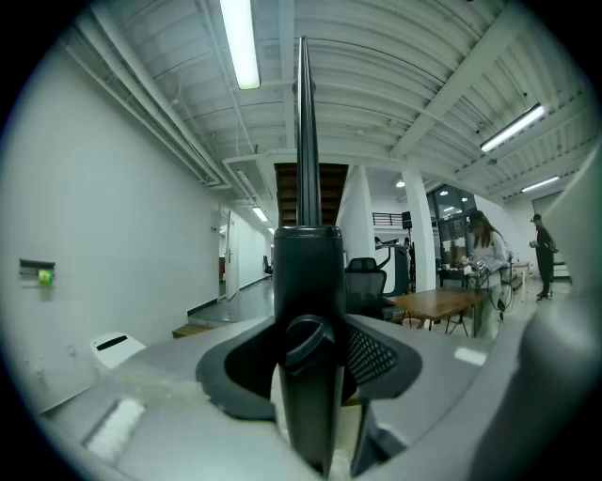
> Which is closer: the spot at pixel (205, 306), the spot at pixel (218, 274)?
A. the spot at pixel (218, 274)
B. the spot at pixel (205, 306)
B.
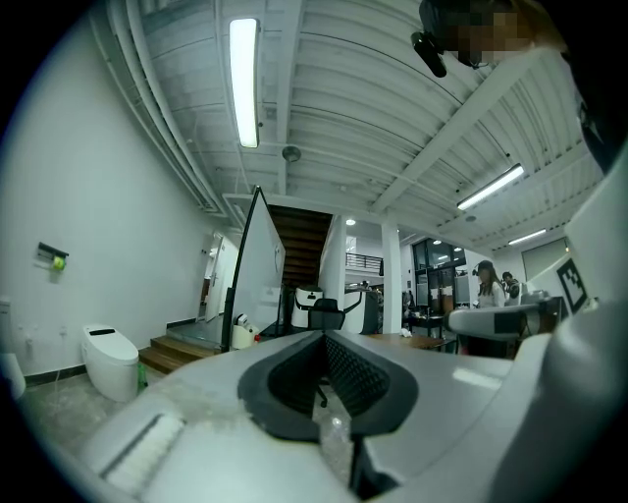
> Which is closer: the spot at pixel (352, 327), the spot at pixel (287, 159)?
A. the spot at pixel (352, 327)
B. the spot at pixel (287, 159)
B.
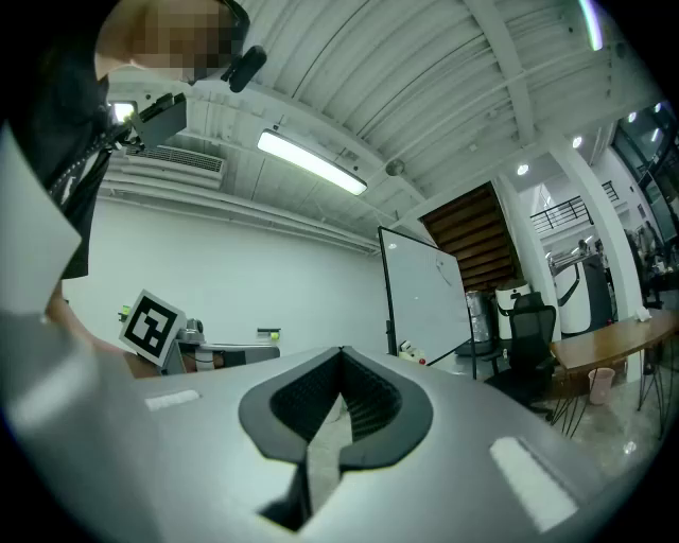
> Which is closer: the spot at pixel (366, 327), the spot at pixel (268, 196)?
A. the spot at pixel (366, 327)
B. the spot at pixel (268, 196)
B.
